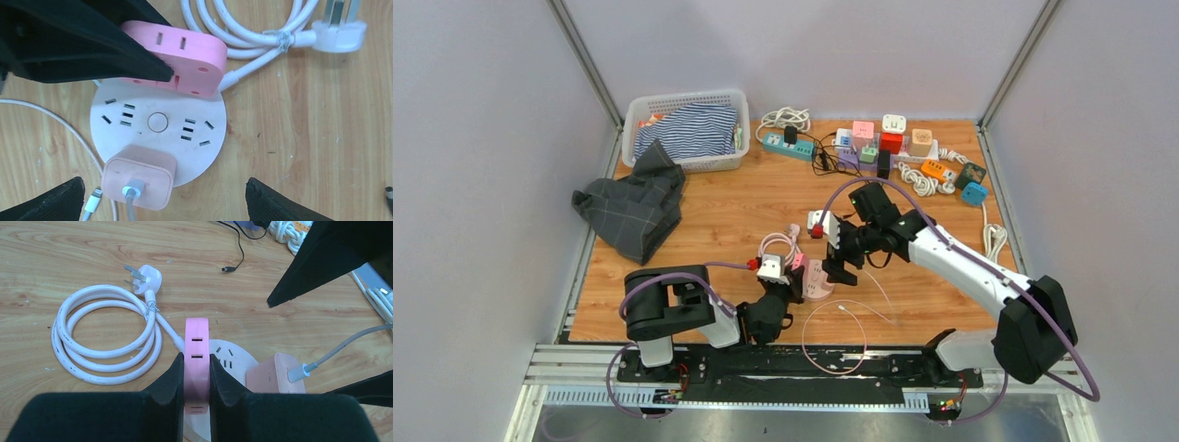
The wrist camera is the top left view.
How far ahead of the fingertips, in the direction they point, is the pink plug at (138, 176) in mm?

16 mm

Report fingertip-to-round socket at (162, 143) range.
A: 42 mm B: 108 mm C: 68 mm D: 173 mm

C

For alignment with the pink plug at (138, 176), is a left correction of the hand required?
A: No B: Yes

B

